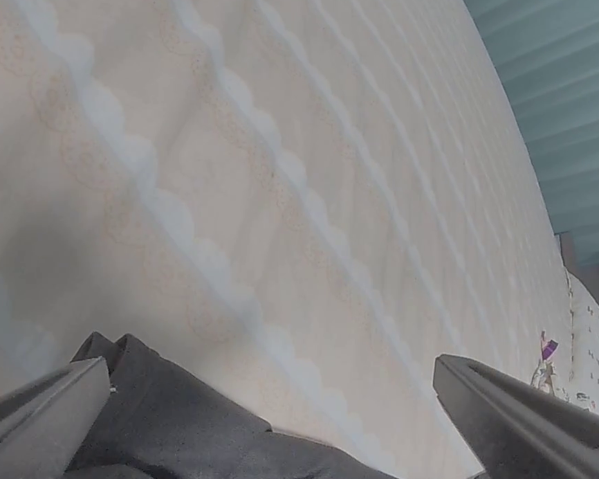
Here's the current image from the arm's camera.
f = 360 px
### The surface at (x=176, y=370) is how far from the camera? Give it in inches.
5.4

### Looking from the camera, how much further away is the surface at (x=238, y=248) than the surface at (x=28, y=333)? Give it in inches.
2.9

### Depth reading at the surface at (x=249, y=91)? Give it in inches.
7.6

### Depth reading at the surface at (x=23, y=288)? Give it in inches.
4.0

### the surface at (x=532, y=44) vs the surface at (x=449, y=127), which is further away
surface at (x=532, y=44)

